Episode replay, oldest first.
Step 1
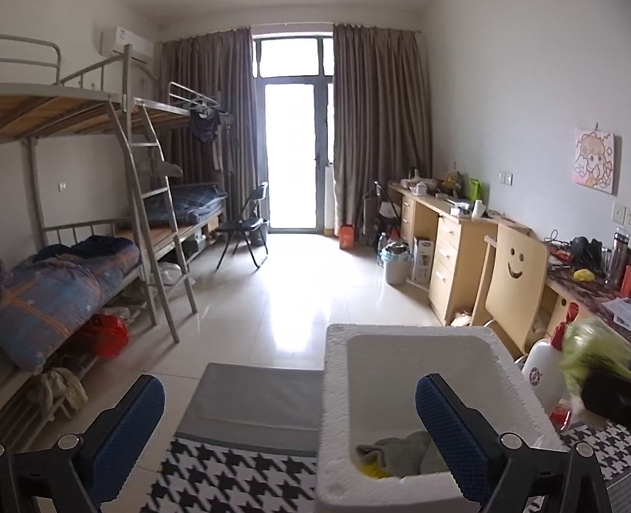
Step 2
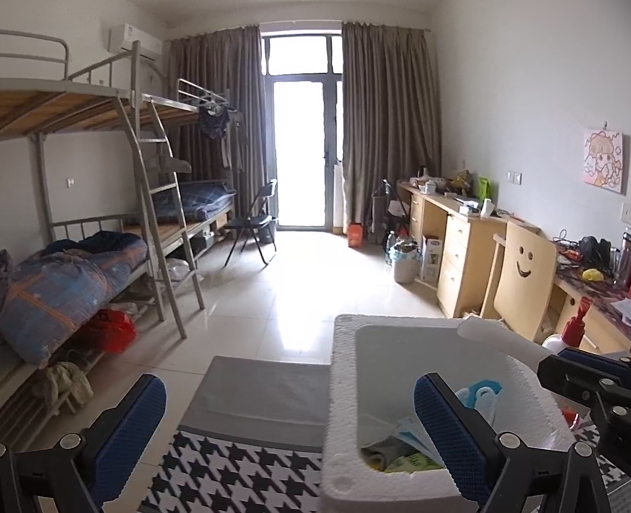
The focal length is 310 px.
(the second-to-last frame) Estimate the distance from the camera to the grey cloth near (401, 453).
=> 23.8 centimetres
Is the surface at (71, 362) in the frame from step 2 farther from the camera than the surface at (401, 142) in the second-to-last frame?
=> nope
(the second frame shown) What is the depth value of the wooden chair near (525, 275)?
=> 98.8 centimetres
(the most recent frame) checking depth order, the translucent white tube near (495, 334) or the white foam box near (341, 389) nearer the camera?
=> the translucent white tube
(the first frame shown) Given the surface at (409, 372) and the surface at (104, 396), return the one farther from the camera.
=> the surface at (104, 396)
